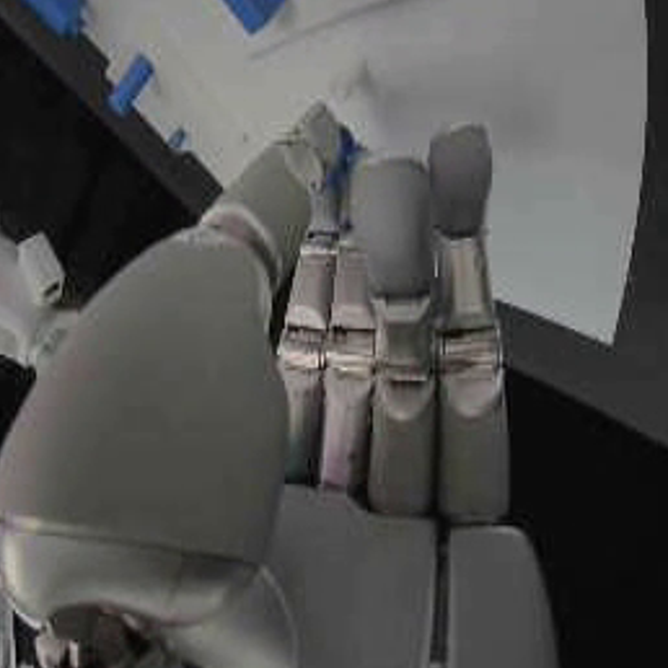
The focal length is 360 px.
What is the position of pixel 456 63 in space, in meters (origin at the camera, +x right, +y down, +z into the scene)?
(0.046, -0.072, 0.104)

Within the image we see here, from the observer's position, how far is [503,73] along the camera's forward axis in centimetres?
9.8

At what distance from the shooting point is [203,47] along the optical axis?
16.3 centimetres

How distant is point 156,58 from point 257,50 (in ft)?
0.33

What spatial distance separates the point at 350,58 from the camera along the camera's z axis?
0.411 feet

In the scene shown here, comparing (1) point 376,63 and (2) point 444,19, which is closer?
(2) point 444,19

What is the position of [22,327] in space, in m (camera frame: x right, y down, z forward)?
(-0.283, 0.004, 0.234)

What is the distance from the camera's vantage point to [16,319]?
0.23 m

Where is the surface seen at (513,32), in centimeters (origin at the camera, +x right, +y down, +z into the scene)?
(5.9, -6.8, 8.4)

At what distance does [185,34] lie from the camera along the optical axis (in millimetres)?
161

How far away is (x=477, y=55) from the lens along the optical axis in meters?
0.10

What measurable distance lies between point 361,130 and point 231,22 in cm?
7.8

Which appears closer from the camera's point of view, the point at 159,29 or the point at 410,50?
the point at 410,50

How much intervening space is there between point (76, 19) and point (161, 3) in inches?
4.54

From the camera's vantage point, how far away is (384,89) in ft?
0.43

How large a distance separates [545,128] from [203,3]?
0.521 feet

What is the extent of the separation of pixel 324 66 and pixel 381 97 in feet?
0.09

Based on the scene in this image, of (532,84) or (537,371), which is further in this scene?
(537,371)

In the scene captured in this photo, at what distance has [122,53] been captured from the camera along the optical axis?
214mm

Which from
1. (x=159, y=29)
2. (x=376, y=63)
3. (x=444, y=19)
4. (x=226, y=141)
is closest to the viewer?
(x=444, y=19)

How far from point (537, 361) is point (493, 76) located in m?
0.21

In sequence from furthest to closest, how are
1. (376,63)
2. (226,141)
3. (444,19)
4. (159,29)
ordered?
(226,141)
(159,29)
(376,63)
(444,19)

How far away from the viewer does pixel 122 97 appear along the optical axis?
18.1cm
